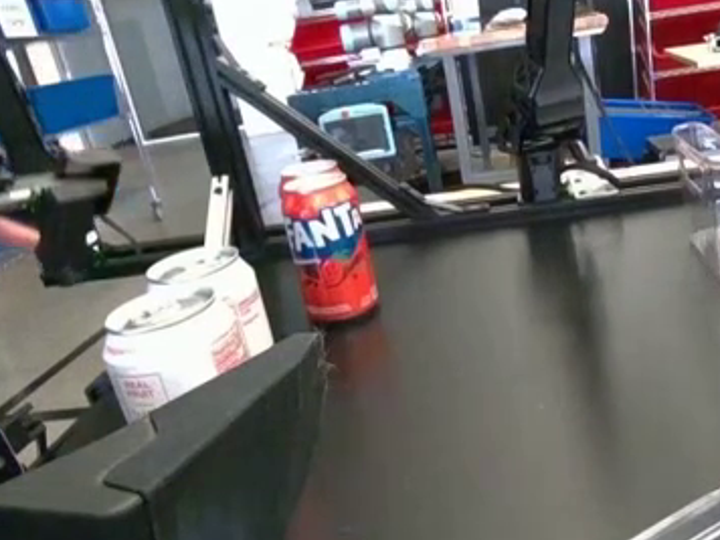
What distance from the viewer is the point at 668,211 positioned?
0.674m

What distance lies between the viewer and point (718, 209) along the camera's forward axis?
45.8 cm

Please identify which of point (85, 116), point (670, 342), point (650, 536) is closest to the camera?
point (650, 536)

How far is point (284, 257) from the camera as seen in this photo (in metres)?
0.799

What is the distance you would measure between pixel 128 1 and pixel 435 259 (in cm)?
374.4

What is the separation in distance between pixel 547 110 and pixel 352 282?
0.950 ft

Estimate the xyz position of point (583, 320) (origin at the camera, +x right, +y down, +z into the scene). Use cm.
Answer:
(17.4, 4.0, 49.4)

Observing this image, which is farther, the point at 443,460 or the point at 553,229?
the point at 553,229

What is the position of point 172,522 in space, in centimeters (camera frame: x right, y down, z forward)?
(-1.7, 2.4, 6.6)

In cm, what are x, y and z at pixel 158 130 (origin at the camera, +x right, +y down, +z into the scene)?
(-116.1, -82.7, 406.2)

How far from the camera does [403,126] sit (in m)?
2.533

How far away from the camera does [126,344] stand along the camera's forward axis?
0.339m

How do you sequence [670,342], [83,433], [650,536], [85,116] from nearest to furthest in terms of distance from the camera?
[650,536], [670,342], [83,433], [85,116]

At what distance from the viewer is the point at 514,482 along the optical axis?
1.134 feet

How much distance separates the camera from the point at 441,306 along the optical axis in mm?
577

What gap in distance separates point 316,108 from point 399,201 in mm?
1768

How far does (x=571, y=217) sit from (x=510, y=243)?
96 mm

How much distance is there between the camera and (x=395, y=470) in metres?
0.380

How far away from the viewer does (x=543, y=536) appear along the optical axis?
1.002ft

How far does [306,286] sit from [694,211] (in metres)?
0.345

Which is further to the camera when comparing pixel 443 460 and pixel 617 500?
pixel 443 460

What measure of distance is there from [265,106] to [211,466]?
0.710 metres

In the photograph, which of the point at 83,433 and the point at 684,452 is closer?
the point at 684,452
